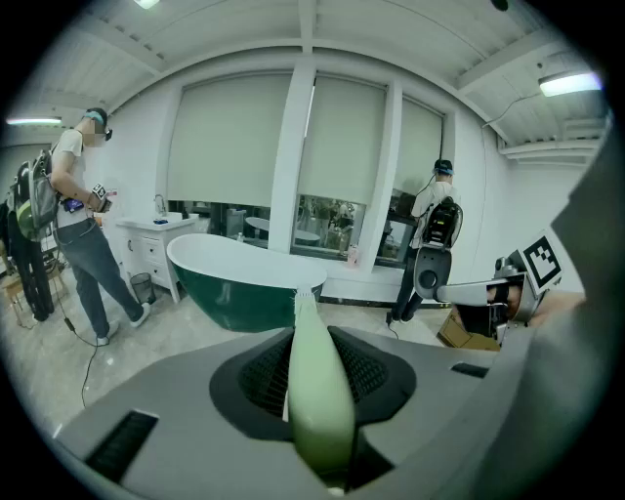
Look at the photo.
Question: Hey, which is nearer the camera, the surface at column 442, row 192 or the surface at column 388, row 257?
Answer: Between the surface at column 442, row 192 and the surface at column 388, row 257, the one closer to the camera is the surface at column 442, row 192.

Question: Give the 3D distance separating the surface at column 323, row 247 and the surface at column 392, row 132. Use mm.
Answer: The distance separating the surface at column 323, row 247 and the surface at column 392, row 132 is roughly 1472 millimetres.

Question: How far apart, point to point, are the surface at column 442, row 192 and the surface at column 388, row 257 (mm)?
Answer: The surface at column 442, row 192 and the surface at column 388, row 257 sit about 1121 millimetres from each other.

Question: Could you estimate how far the surface at column 323, row 247 is from the camera (mm)?
Answer: Looking through the camera, the surface at column 323, row 247 is about 1851 millimetres away.

Question: What's the distance to the surface at column 392, row 132 from the camera position (mm)?
Answer: Judging by eye, the surface at column 392, row 132 is 1083 millimetres from the camera.

Question: Depth of the surface at column 277, row 314 from the viewer (mm)?
Answer: The surface at column 277, row 314 has a depth from the camera of 996 millimetres.

Question: More than 1000 millimetres between the camera and the surface at column 282, row 118? Write 1 for yes and 0 for no.
Answer: 1

Question: Give the 3D distance separating the surface at column 277, row 314 and the surface at column 282, row 118. Use mm.
Answer: Taking depth into account, the surface at column 277, row 314 and the surface at column 282, row 118 are 1822 millimetres apart.

